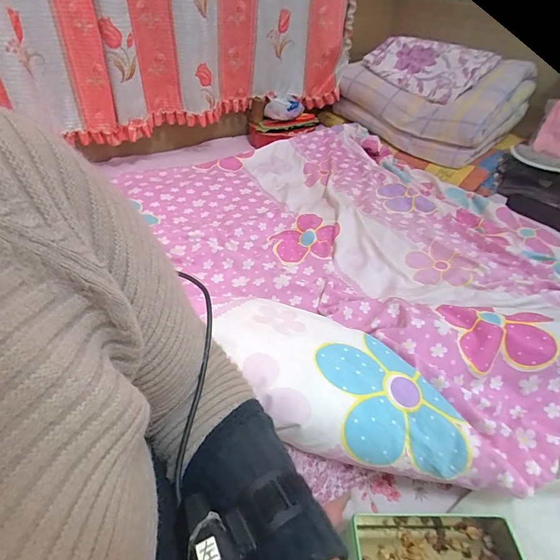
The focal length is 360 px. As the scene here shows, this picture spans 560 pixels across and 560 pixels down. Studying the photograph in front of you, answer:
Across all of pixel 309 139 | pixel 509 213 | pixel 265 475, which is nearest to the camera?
pixel 265 475

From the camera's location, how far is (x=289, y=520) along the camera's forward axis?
249 mm

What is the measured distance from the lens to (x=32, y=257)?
0.15 meters

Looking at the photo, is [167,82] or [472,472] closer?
[472,472]

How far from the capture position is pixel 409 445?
1.457ft

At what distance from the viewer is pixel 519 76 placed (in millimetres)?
1157

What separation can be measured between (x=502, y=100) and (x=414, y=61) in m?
0.39

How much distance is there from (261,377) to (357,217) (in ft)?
2.16

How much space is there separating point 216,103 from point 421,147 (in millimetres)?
770

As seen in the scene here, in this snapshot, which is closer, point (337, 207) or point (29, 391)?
point (29, 391)

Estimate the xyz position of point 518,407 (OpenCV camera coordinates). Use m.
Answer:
(0.378, 0.203, 0.570)

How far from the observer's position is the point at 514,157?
1.19 metres

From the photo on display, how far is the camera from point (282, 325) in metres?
0.51

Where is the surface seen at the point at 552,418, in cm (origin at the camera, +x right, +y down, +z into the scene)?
(42.0, 21.3, 55.3)

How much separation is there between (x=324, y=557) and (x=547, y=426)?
497mm

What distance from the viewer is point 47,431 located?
5.56 inches

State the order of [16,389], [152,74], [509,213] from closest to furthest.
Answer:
1. [16,389]
2. [509,213]
3. [152,74]

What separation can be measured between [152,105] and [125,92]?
17.7 centimetres

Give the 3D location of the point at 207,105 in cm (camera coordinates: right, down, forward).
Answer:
(-25.4, -61.4, 126.4)

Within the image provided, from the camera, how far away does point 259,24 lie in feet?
4.56

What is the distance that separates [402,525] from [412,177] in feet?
3.31

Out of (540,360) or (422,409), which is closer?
(422,409)

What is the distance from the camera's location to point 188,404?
316 millimetres
